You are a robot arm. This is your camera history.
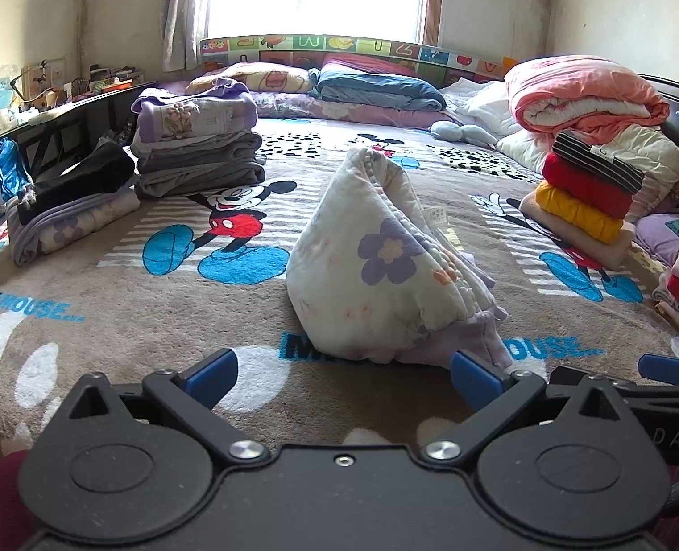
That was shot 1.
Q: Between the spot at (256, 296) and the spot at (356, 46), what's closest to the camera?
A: spot at (256, 296)
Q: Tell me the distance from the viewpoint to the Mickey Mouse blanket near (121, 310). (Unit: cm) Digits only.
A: 31.1
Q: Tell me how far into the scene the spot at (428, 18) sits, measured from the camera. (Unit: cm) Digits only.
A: 140.3
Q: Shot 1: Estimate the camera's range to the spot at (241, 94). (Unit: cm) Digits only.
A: 52.8
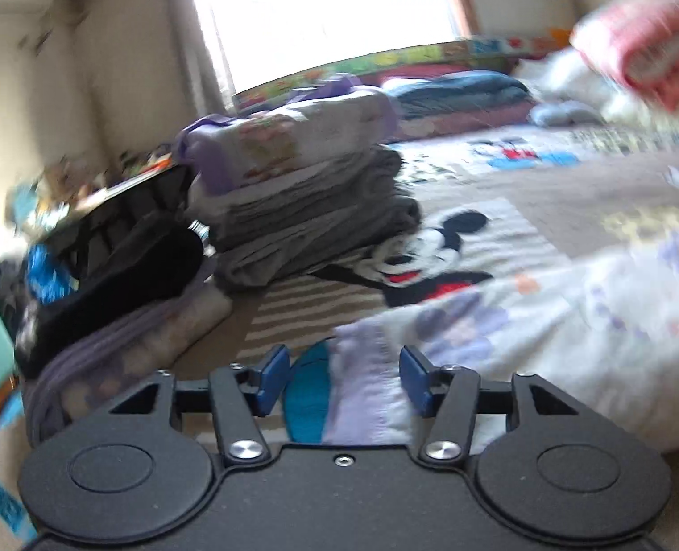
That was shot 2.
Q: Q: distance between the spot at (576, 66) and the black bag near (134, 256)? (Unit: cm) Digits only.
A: 149.0
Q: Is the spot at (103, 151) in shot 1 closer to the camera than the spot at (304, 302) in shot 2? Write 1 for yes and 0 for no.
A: 0
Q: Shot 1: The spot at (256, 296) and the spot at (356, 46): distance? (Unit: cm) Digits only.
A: 168.8
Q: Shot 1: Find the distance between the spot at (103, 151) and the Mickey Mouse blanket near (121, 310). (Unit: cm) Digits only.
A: 36.4
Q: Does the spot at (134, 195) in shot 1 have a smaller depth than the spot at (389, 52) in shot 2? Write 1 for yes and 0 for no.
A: 1
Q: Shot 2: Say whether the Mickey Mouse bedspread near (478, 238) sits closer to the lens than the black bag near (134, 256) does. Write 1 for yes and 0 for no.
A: 0
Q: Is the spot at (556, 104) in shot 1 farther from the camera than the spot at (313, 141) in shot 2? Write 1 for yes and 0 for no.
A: 1
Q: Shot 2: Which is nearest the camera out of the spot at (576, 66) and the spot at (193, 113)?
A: spot at (576, 66)
